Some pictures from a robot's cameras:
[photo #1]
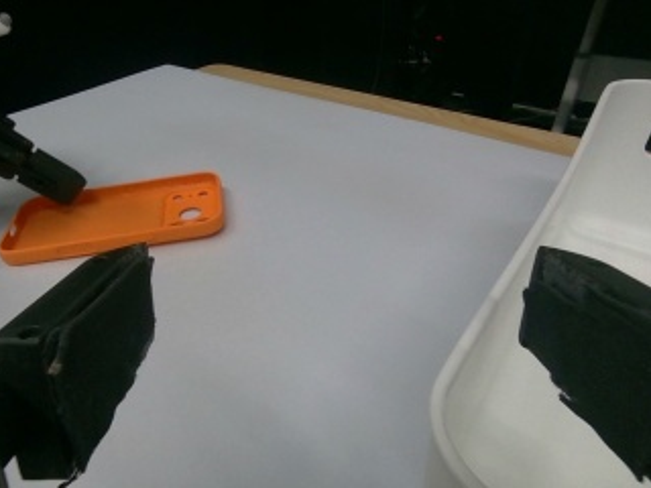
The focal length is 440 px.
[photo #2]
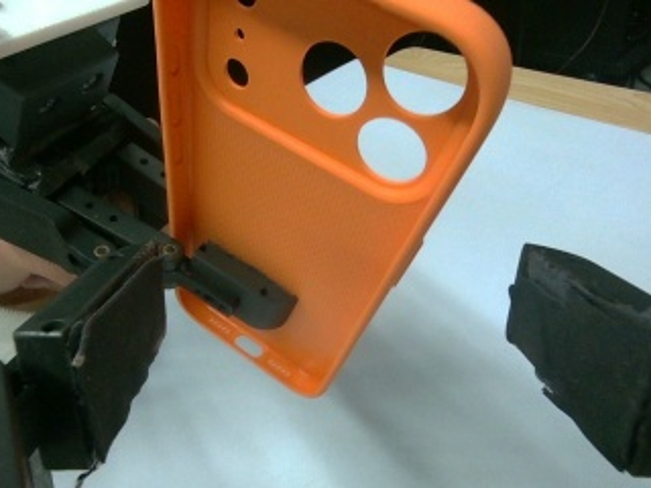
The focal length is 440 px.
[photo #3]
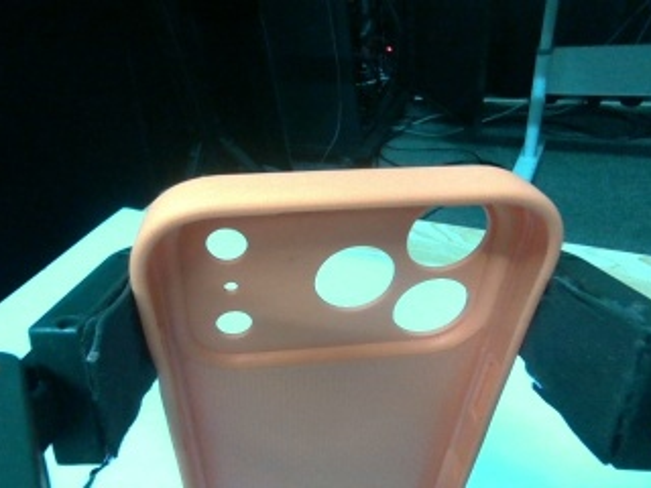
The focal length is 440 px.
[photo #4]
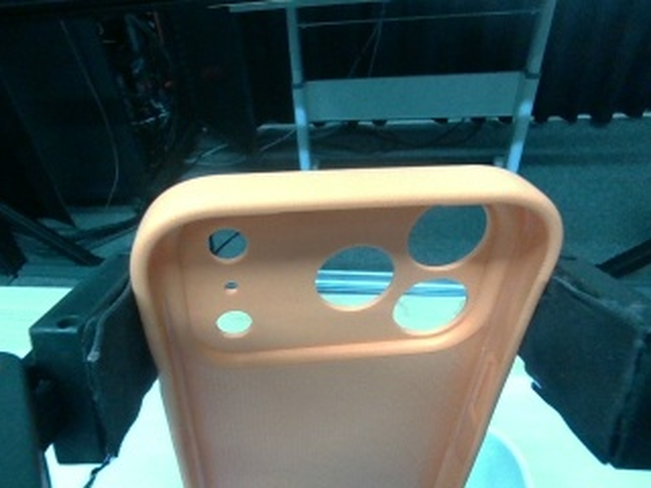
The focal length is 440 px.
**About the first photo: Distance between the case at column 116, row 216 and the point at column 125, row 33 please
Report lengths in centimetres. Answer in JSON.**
{"result_cm": 109}

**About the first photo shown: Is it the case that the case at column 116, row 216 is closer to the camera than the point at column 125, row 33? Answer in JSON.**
{"result": true}

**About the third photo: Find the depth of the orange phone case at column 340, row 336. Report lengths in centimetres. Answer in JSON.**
{"result_cm": 9}

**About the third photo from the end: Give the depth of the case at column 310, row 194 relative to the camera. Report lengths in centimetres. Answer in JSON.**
{"result_cm": 14}

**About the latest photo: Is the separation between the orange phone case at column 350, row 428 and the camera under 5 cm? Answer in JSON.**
{"result": false}

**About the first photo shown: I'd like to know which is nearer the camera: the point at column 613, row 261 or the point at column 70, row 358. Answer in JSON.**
{"result": "point at column 70, row 358"}

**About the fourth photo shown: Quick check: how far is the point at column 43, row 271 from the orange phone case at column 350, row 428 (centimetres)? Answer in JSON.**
{"result_cm": 158}

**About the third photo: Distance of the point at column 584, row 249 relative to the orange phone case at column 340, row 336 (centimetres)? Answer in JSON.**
{"result_cm": 39}

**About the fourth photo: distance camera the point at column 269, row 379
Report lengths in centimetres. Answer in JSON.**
{"result_cm": 9}

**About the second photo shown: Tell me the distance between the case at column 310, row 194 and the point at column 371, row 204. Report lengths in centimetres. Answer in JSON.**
{"result_cm": 2}

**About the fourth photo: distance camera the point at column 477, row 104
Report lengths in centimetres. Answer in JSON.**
{"result_cm": 151}

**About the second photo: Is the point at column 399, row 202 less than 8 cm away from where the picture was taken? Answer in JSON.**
{"result": false}

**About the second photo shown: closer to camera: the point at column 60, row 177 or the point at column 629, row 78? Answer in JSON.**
{"result": "point at column 60, row 177"}

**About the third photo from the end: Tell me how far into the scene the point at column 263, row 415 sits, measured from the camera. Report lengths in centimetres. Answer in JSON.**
{"result_cm": 27}

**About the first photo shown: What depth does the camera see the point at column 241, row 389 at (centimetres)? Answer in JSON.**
{"result_cm": 21}

